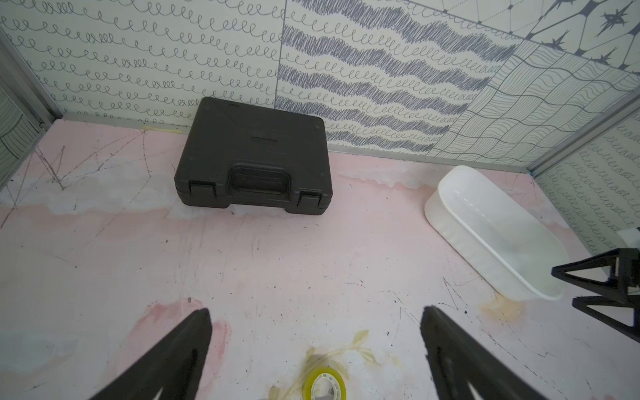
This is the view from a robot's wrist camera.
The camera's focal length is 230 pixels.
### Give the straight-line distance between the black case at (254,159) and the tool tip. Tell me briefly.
Something like 29 cm.

